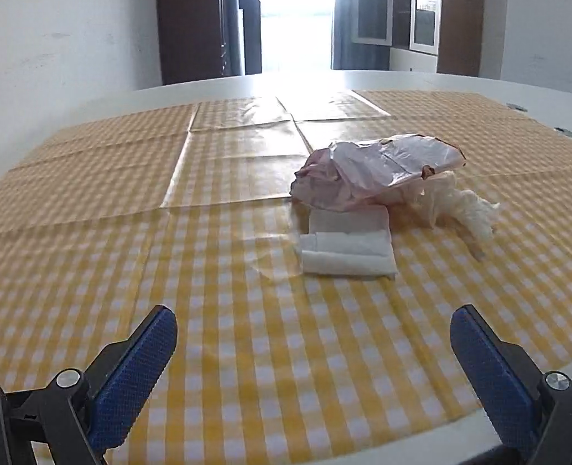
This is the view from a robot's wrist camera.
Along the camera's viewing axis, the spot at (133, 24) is 59.5 inches out.
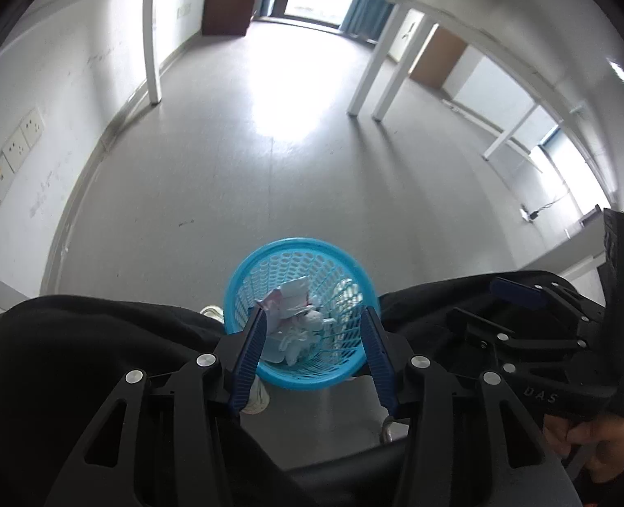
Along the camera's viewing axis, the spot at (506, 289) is 6.9 inches out.
